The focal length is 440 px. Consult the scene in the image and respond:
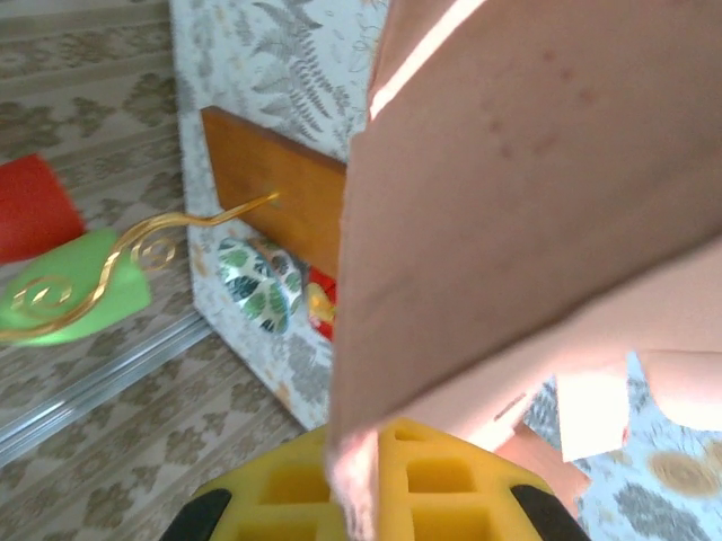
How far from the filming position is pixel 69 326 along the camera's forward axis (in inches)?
13.53

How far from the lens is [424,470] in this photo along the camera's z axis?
2.81 inches

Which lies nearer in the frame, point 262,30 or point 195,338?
point 262,30

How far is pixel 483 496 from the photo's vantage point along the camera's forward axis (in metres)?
0.060

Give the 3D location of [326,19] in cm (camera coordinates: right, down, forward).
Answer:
(-2.7, -18.0, 31.5)

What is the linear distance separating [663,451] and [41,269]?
0.482 m

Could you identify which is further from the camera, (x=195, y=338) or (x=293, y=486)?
(x=195, y=338)

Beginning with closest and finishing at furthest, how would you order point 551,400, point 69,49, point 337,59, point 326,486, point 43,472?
point 326,486 < point 337,59 < point 551,400 < point 69,49 < point 43,472

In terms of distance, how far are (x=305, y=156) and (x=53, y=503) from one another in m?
0.688

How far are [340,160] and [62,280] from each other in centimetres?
23.8

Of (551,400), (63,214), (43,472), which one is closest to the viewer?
(551,400)

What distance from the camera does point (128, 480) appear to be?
2.332 ft

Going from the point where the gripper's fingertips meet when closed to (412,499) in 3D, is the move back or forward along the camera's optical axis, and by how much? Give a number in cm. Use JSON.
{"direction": "back", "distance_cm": 3.3}

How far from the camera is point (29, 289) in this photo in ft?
1.049

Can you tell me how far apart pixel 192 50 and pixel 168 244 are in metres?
0.334

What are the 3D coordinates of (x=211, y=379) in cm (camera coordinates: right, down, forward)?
(-29.5, 21.0, 84.6)

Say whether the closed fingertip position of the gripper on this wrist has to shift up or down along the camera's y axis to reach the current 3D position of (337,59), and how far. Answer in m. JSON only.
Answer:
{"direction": "up", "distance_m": 0.192}

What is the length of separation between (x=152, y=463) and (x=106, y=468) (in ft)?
0.228

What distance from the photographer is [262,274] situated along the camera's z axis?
537mm

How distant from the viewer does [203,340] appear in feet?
2.916

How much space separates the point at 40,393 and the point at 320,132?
65.9 centimetres

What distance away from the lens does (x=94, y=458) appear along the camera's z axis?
0.718 meters

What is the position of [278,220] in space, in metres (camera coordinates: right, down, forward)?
(-0.089, -0.051, 0.456)

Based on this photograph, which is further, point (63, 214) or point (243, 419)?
point (243, 419)

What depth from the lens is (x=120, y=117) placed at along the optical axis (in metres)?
0.487

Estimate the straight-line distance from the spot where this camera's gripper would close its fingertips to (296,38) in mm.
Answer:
335

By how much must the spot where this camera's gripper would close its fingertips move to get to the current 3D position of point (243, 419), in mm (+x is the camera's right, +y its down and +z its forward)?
(-226, 242, 722)
